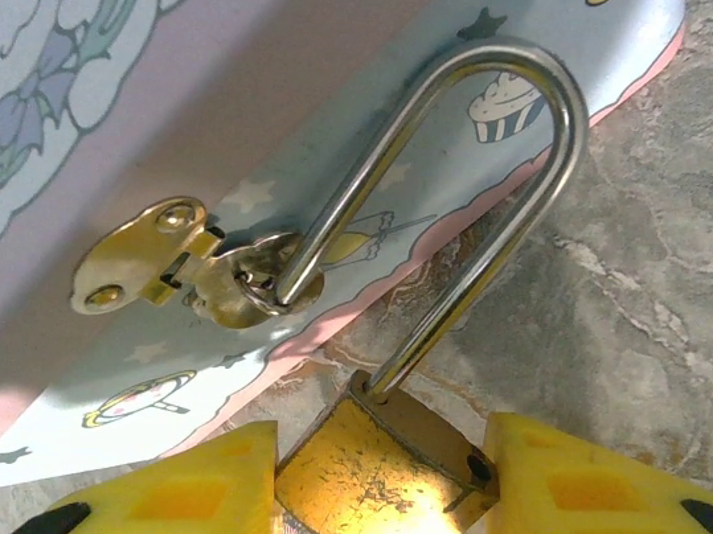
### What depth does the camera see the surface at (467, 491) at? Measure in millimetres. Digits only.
76

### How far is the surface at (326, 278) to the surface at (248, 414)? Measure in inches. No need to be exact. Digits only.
2

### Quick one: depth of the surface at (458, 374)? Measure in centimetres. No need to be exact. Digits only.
11

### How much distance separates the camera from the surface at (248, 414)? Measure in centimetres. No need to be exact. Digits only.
14

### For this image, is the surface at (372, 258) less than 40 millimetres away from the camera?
No

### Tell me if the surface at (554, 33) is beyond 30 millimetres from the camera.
Yes

